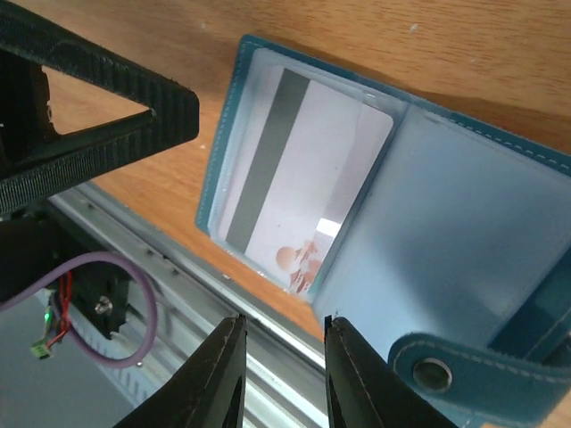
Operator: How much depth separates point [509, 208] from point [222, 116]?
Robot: 6.9 centimeters
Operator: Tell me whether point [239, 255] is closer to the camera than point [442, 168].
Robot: no
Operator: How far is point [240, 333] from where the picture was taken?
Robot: 9.0 centimeters
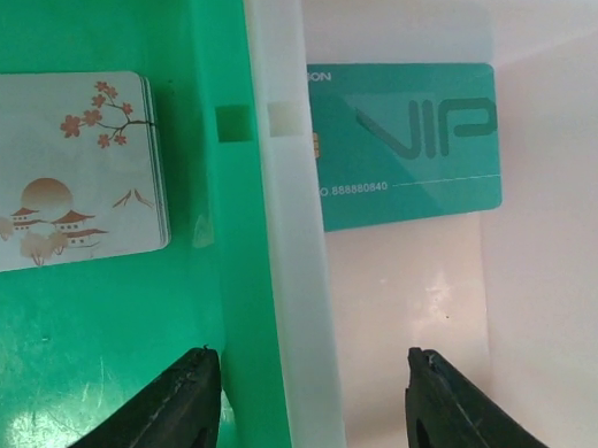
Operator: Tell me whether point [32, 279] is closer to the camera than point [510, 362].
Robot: yes
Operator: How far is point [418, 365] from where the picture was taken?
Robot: 9.2 centimeters
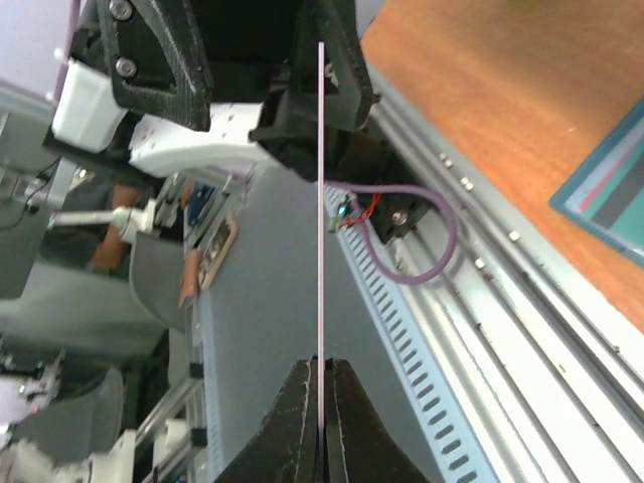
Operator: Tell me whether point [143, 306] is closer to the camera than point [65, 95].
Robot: no
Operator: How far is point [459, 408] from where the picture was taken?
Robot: 29.5 centimeters
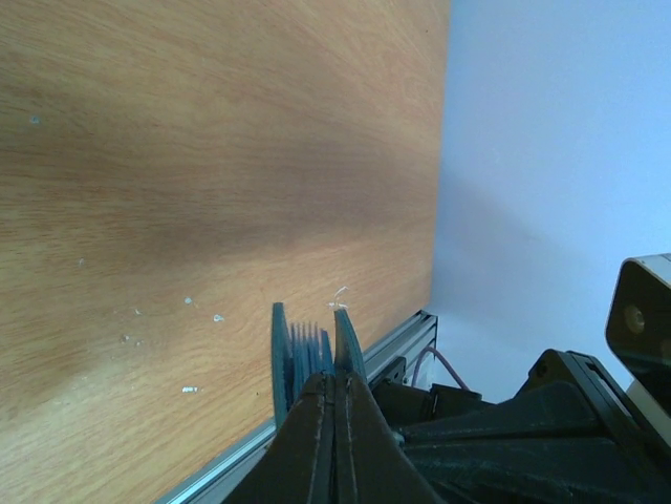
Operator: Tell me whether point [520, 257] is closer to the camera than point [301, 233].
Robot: no
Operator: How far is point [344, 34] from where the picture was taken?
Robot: 37.7 centimeters
